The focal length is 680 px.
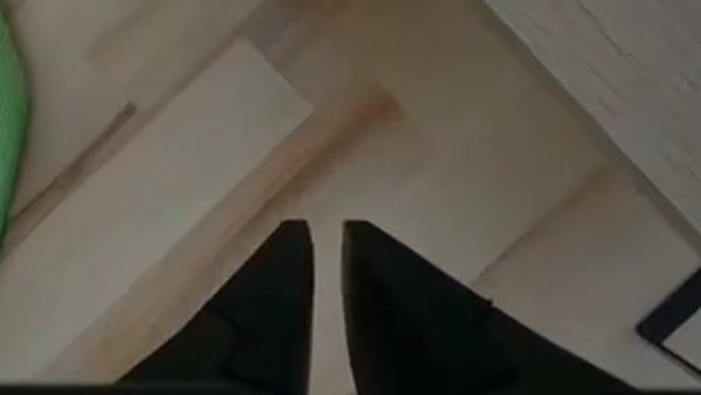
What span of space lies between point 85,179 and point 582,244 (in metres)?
0.20

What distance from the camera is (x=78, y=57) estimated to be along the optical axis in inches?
10.15

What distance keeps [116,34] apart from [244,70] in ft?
0.17

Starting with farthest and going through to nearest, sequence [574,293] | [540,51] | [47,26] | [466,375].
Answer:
[574,293] → [47,26] → [540,51] → [466,375]

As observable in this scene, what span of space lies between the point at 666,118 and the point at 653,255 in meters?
0.17

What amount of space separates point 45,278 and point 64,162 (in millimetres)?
48

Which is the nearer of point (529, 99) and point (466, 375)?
point (466, 375)

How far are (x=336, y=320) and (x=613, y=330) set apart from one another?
11.0cm

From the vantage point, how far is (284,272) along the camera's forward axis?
0.279 feet

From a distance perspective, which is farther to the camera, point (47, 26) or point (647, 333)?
point (647, 333)

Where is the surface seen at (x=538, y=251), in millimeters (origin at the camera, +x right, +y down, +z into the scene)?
(73, 21, 282)

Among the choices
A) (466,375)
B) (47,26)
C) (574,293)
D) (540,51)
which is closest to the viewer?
(466,375)

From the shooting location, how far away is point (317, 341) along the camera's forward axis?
0.917 feet

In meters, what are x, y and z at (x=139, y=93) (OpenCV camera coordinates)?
(-0.084, -0.041, 0.262)

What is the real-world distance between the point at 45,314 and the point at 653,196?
231 millimetres

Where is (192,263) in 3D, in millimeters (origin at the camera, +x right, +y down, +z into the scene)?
(-64, 27, 271)

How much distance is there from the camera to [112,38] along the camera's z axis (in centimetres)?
25.8

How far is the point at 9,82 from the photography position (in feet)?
0.81

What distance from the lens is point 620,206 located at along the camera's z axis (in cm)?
28.2

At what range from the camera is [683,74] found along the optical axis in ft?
0.42

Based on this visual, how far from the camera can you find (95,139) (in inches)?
10.33

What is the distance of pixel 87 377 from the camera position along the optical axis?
0.27 metres

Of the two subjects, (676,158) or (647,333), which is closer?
(676,158)
